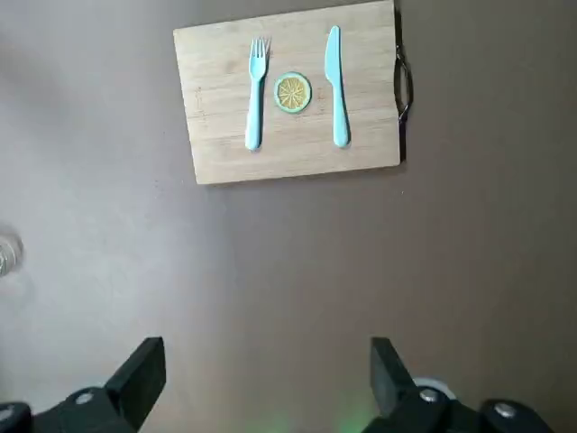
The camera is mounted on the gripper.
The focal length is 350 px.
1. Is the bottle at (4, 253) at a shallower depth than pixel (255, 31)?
no
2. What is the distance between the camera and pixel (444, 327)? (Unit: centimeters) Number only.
61.7
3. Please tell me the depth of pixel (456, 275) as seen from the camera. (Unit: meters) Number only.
0.594
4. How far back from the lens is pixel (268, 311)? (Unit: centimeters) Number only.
63.7
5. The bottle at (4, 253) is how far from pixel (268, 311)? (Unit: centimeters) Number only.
50.8
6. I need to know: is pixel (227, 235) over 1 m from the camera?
no
